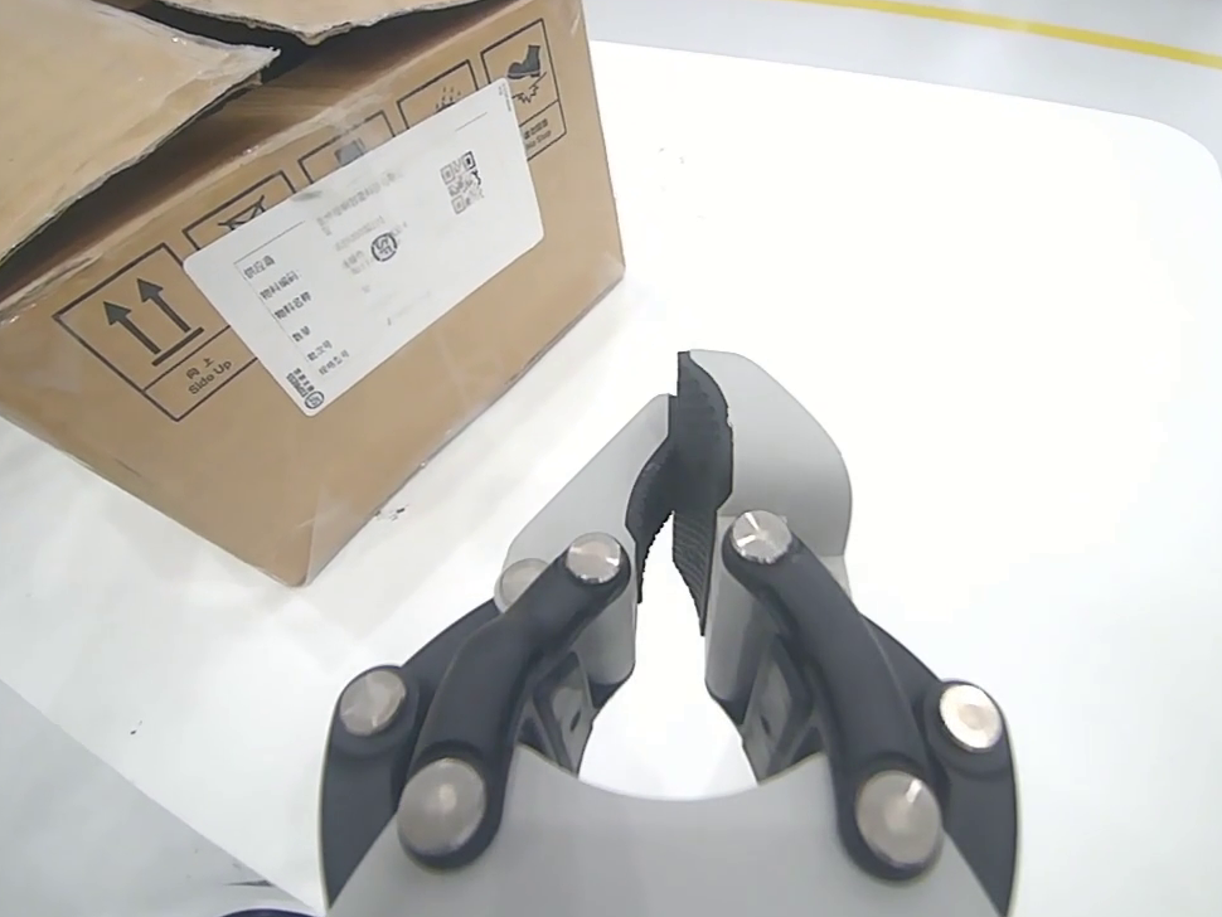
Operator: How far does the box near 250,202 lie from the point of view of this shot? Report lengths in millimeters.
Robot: 180 millimeters
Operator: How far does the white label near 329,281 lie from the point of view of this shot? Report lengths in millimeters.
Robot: 212 millimeters
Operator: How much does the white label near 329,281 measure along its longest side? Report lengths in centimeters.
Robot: 12.6 centimeters
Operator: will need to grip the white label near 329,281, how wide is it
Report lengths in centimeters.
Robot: 7.0 centimeters
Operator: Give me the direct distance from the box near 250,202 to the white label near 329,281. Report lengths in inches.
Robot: 1.5 inches
